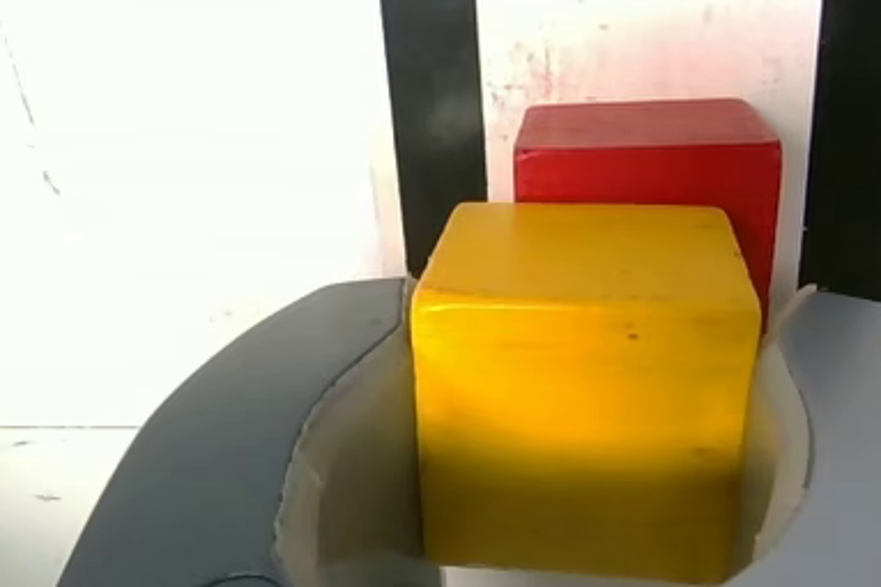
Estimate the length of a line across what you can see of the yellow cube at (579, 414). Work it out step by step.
Real size: about 5.1 cm
Edge pixels: (570, 572), (592, 206)
Apparent size = sqrt((592 - 570)^2 + (572 - 206)^2) = 367 px
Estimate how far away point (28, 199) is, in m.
0.197
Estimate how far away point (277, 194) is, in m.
0.188
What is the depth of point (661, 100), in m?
0.167
